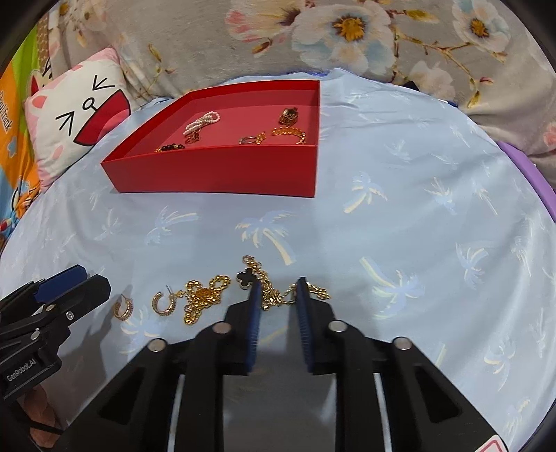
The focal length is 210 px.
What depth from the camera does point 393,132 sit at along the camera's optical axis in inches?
9.58

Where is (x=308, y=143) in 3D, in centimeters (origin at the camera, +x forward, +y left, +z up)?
(23.5, -3.4, 10.6)

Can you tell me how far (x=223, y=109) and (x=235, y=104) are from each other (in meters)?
0.03

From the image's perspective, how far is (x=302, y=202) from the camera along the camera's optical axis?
0.572ft

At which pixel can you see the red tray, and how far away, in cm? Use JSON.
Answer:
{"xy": [215, 174], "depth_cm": 17.1}

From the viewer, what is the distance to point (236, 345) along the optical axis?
0.235 ft

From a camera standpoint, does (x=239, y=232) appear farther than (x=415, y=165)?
No

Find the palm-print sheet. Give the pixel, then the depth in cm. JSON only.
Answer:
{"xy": [417, 209], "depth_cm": 16.0}

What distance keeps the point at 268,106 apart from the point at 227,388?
37.8cm

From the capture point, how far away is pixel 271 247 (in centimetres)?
14.8

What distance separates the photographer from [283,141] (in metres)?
0.24

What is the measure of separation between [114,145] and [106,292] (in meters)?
0.41

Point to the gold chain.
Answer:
[278, 296]

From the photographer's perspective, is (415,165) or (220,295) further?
(415,165)

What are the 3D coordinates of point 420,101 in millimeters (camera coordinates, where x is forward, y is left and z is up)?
(277, -260, 244)

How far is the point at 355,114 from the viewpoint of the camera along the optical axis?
0.915ft

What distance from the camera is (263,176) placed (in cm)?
16.6

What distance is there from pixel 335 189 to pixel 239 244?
0.313ft

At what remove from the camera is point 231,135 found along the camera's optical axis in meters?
0.27

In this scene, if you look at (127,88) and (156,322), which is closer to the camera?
(156,322)
